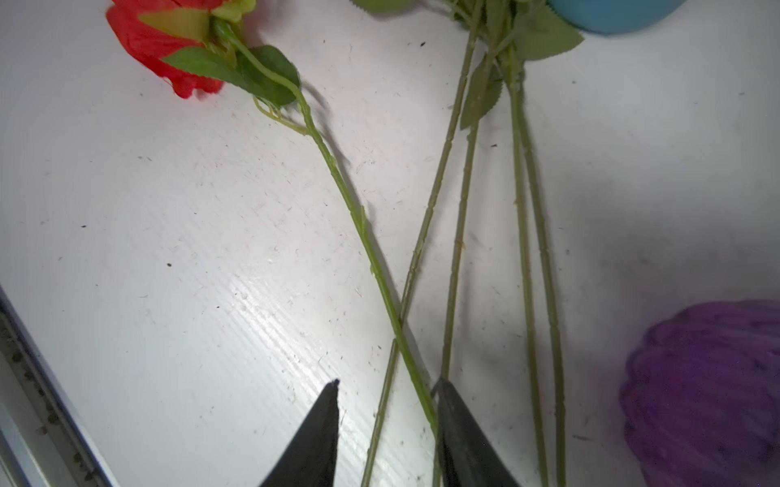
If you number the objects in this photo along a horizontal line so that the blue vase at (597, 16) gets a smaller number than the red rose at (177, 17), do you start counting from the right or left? right
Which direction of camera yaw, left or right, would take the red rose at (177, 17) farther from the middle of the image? right
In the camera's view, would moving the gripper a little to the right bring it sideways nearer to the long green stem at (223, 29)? no
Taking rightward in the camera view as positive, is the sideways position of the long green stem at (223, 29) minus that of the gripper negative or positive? negative
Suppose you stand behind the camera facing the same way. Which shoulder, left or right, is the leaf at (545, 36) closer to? right
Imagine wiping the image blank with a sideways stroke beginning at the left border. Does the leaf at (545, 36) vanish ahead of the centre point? no
